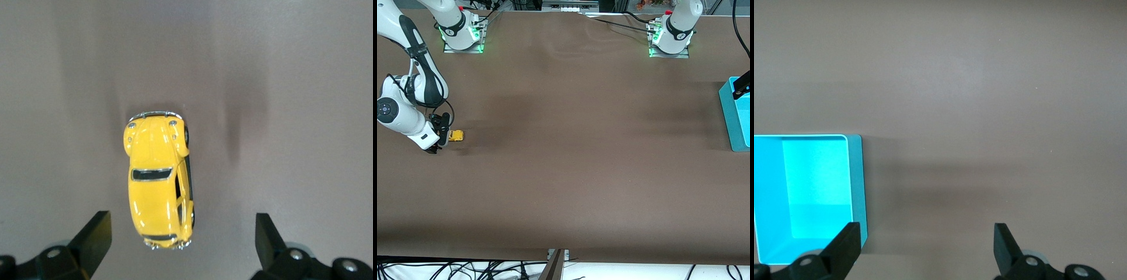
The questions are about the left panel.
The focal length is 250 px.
Query: Tell me the sideways distance I'd have to cover to line up with the car at pixel (157,180). Use cm. Use a full sentence.
Result: Centering the tool tip on the car at pixel (157,180) calls for a sideways translation of 1.8cm to the left.
Query: From the hand camera, give the car at pixel (157,180)'s vertical offset from the gripper centerline. Use cm. Use a full sentence.
Result: For the arm to point straight at the car at pixel (157,180), its up/down shift in the gripper's own frame is 2.5cm up.
